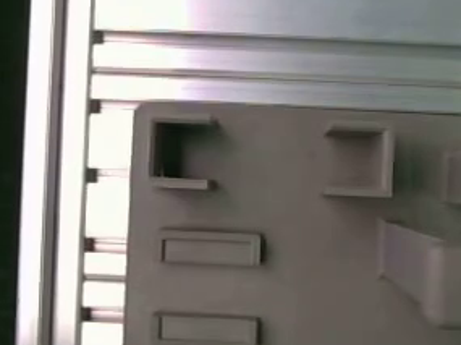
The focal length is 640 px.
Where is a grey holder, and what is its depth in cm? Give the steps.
Pixel: (456, 284)
Opposite edges: (430, 323), (449, 246)
Size in the image = √((449 − 430)² + (323 − 246)²) = 79 px
Physical size ≈ 2.8 cm
Depth = focal length × physical size ÷ size in the image = 640 × 2.8 ÷ 79 = 22.7 cm
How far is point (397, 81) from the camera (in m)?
0.369
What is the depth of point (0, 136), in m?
1.201
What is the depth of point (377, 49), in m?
0.370
